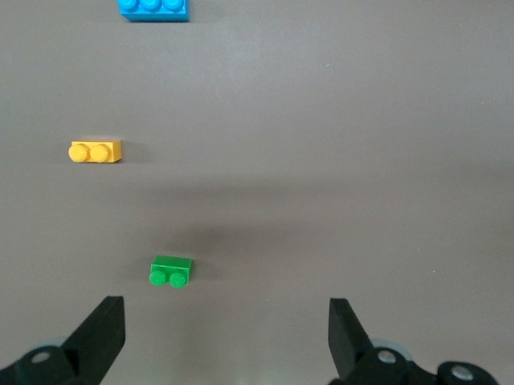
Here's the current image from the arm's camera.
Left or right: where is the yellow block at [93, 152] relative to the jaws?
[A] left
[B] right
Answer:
[A]
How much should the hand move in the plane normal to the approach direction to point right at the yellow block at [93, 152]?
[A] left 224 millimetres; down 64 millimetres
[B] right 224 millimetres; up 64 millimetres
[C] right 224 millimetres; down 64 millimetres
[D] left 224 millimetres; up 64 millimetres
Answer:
[D]
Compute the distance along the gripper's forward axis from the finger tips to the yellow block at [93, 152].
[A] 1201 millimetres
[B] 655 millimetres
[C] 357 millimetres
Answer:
[C]
